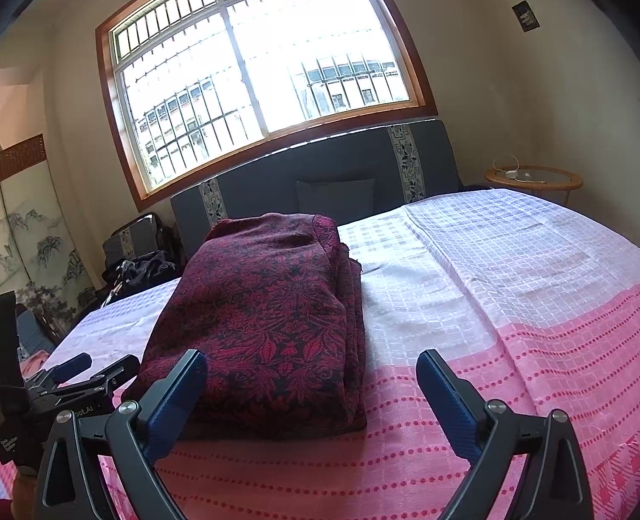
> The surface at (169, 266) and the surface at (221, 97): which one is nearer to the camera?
surface at (169, 266)
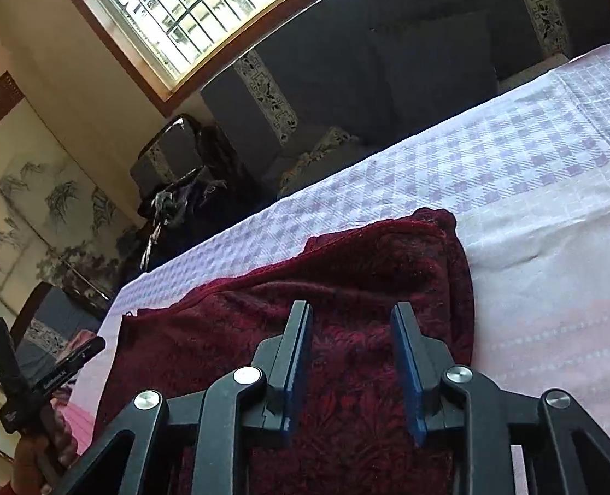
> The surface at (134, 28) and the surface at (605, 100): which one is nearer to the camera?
surface at (605, 100)
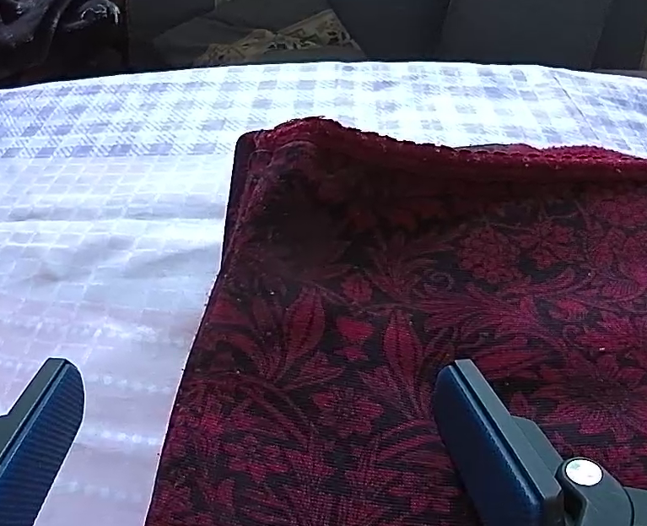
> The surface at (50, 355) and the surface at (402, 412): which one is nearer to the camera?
surface at (402, 412)
